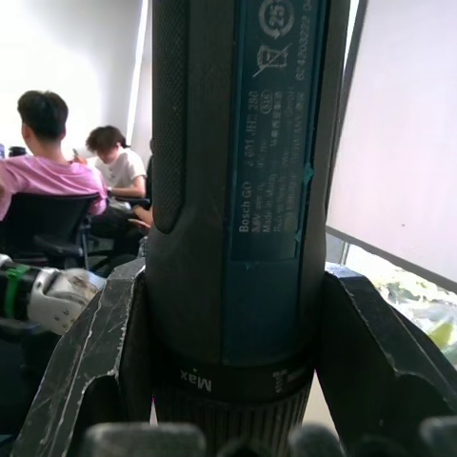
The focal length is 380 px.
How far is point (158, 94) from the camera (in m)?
0.07
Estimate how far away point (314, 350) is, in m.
0.08
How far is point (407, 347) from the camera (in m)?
0.06
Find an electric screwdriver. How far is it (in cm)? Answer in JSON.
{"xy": [248, 71], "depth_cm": 5.9}
